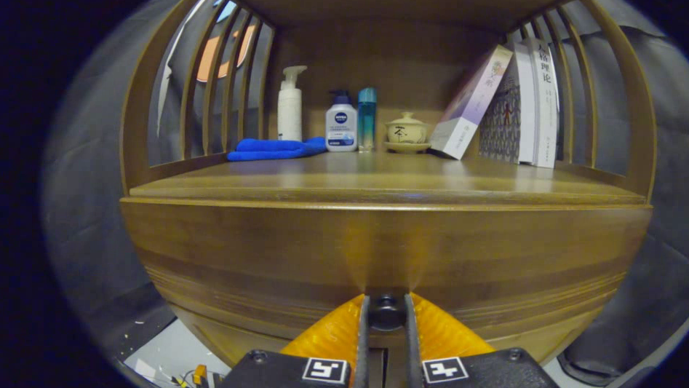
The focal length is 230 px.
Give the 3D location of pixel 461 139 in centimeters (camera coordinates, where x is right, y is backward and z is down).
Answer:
(16.0, -29.0, -9.0)

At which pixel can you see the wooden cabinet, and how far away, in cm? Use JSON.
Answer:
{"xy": [206, 266], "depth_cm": 15.1}

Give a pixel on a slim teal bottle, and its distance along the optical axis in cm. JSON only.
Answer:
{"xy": [367, 120], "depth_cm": 42.8}

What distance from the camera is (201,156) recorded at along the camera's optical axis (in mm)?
292

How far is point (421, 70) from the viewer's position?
403mm

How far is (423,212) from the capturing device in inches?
4.43

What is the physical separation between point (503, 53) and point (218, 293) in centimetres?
49.4

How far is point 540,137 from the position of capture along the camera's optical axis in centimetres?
25.2

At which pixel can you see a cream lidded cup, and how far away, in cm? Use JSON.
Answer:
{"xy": [407, 129], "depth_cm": 37.1}

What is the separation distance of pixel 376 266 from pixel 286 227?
5.7 cm

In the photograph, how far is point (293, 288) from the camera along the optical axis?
14.0 cm

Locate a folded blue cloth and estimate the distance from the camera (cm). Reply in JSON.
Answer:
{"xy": [276, 149], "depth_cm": 34.8}

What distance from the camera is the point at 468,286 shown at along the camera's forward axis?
11.9 centimetres

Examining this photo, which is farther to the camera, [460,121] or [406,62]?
[406,62]

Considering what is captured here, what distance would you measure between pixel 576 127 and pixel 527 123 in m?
0.08

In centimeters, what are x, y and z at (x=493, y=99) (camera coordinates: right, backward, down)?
(26.5, -33.5, -21.0)

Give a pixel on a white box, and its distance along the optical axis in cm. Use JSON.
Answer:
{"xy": [470, 104], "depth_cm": 27.3}

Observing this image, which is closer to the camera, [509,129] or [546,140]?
[546,140]

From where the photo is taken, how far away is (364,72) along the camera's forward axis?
1.394 feet

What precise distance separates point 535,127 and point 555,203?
0.818 ft

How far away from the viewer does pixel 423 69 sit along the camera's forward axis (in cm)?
40.1

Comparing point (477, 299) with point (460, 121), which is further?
point (460, 121)

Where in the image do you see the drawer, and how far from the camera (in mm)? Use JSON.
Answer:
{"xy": [498, 266], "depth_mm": 112}
